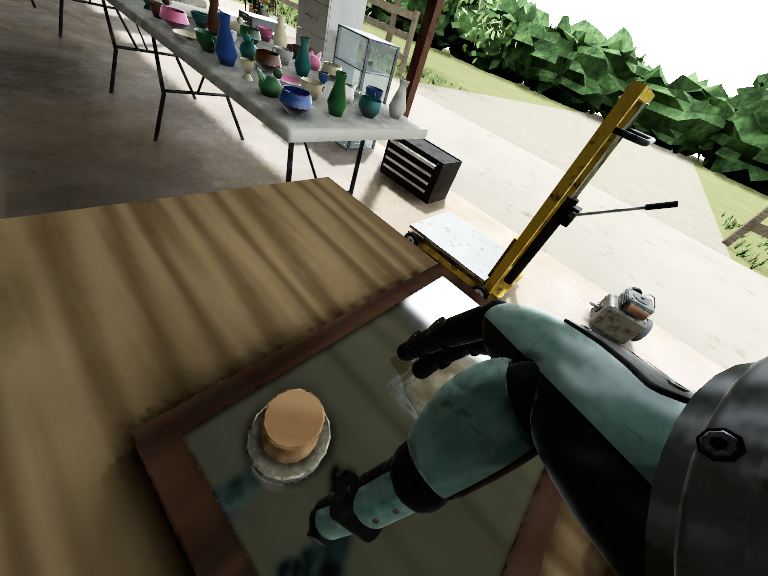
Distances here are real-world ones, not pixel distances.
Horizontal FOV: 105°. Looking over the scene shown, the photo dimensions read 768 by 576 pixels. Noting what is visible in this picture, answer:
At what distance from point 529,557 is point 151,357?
0.366 metres

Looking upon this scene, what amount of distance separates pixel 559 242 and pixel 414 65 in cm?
205.5

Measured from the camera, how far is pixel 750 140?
1502.1cm

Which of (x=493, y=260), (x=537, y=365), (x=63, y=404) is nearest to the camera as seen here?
(x=537, y=365)

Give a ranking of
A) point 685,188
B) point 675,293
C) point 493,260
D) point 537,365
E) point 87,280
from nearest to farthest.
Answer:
1. point 537,365
2. point 87,280
3. point 493,260
4. point 675,293
5. point 685,188

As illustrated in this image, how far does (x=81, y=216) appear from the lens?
36.9cm

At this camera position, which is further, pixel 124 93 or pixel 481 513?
pixel 124 93

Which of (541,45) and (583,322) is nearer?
(583,322)

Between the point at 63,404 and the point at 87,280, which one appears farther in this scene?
the point at 87,280

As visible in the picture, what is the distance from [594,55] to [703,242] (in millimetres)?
20678

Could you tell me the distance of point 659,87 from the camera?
1711.5 cm

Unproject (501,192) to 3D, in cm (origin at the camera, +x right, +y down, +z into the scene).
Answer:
(134.0, -108.9, 335.3)

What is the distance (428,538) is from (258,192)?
0.533 m

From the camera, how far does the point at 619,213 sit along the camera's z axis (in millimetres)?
4209

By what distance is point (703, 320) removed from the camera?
8.242 feet

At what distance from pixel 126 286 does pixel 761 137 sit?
25471 millimetres

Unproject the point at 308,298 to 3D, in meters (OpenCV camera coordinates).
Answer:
(-0.098, 0.014, 0.382)

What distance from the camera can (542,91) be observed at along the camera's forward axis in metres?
20.712

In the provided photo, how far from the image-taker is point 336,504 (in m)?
0.095

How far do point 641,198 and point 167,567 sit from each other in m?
7.529

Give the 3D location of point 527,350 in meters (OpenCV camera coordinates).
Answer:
(0.037, 0.016, 0.076)

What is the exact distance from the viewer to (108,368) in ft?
0.850

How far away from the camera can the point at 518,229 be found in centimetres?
274.2
